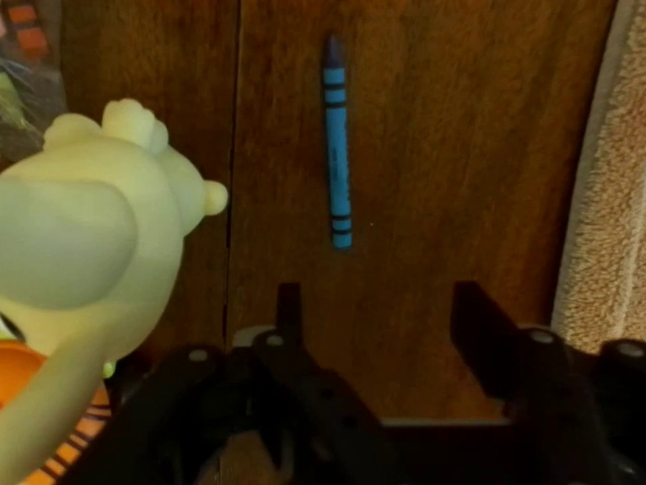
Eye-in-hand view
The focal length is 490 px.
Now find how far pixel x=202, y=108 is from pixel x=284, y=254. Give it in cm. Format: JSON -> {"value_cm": 7}
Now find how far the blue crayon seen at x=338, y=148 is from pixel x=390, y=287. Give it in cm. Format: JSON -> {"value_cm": 7}
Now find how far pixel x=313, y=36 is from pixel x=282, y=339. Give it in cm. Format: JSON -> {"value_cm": 12}
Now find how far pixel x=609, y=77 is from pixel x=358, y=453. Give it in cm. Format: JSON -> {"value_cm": 19}
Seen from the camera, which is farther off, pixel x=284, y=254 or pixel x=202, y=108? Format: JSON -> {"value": "pixel x=284, y=254"}
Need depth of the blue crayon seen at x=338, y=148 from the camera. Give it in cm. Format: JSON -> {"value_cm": 20}
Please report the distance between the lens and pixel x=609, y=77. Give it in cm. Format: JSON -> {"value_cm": 20}
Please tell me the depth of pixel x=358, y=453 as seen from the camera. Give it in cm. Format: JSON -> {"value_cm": 8}
